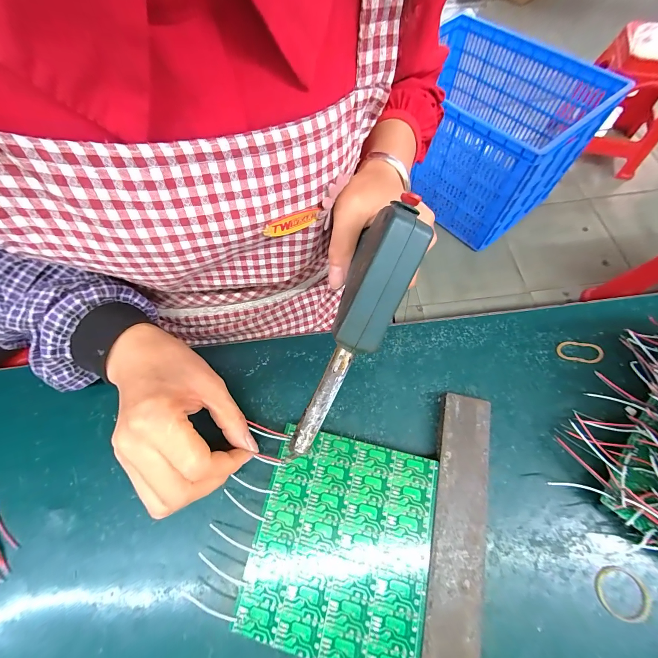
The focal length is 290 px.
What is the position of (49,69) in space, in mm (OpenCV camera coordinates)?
(-114, -106, 120)

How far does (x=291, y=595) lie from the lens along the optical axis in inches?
7.66

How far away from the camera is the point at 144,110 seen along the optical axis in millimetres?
138

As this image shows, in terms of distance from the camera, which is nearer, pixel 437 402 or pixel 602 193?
pixel 437 402

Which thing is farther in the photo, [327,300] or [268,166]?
[327,300]

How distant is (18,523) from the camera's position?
8.98 inches

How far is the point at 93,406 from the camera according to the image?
262mm

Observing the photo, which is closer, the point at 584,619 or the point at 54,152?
the point at 54,152

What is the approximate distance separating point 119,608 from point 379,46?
0.406 m

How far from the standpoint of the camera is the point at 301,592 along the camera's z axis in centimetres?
19.5

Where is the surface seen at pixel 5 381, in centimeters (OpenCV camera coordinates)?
(-29.7, 4.9, 27.1)

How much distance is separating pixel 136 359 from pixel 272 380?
105 millimetres

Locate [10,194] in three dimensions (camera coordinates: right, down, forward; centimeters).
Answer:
(-15.8, -6.7, 14.7)

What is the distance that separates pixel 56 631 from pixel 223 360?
0.212 meters

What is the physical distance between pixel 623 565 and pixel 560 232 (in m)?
1.416

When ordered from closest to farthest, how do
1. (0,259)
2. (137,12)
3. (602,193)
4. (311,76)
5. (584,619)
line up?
1. (137,12)
2. (311,76)
3. (584,619)
4. (0,259)
5. (602,193)

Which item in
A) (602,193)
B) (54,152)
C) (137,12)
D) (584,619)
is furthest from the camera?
(602,193)

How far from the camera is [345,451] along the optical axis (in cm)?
22.8

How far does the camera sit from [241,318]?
33.0 cm

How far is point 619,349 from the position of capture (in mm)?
254

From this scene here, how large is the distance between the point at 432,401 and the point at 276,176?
0.210m

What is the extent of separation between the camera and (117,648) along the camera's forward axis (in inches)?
7.78

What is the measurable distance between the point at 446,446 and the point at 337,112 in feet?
0.790
